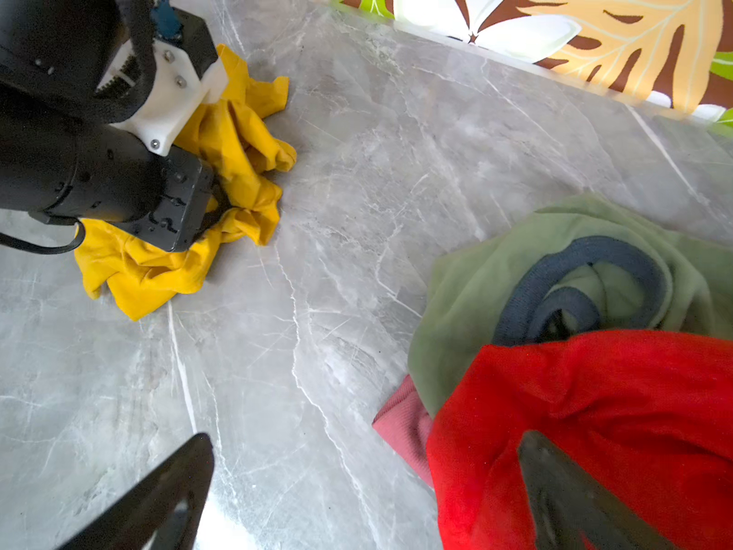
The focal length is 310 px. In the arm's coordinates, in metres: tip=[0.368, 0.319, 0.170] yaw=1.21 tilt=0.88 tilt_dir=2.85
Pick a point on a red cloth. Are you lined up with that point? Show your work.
Red cloth: pixel (674, 413)
Going straight down, the gripper lands at: (377, 431)
Gap right in the image ≈ 0.119 m
Gap up in the image ≈ 0.008 m
Image right, in the arm's axes = (cos(yaw), sin(yaw)) = (cos(1.21), sin(1.21)) = (0.353, 0.936)
Image up, in the arm's axes = (-sin(yaw), cos(yaw)) = (-0.936, 0.353)
Move = gap right × image right + gap up × image up = 0.119 × (0.353, 0.936) + 0.008 × (-0.936, 0.353) = (0.035, 0.114) m
New position = tip + move = (0.368, 0.319) + (0.035, 0.114) = (0.403, 0.433) m
Distance to move = √(0.035² + 0.114²) = 0.119 m
Lined up (within 0.02 m)? 0.119 ≥ 0.02, so no
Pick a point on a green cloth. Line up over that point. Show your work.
Green cloth: pixel (711, 291)
Going straight down, the gripper lands at: (377, 431)
Gap right in the image ≈ 0.161 m
Gap up in the image ≈ 0.058 m
Image right, in the arm's axes = (cos(yaw), sin(yaw)) = (cos(1.21), sin(1.21)) = (0.353, 0.936)
Image up, in the arm's axes = (-sin(yaw), cos(yaw)) = (-0.936, 0.353)
Move = gap right × image right + gap up × image up = 0.161 × (0.353, 0.936) + 0.058 × (-0.936, 0.353) = (0.003, 0.171) m
New position = tip + move = (0.368, 0.319) + (0.003, 0.171) = (0.371, 0.490) m
Distance to move = √(0.003² + 0.171²) = 0.171 m
Lined up to begin with (within 0.02 m)? 0.171 ≥ 0.02, so no
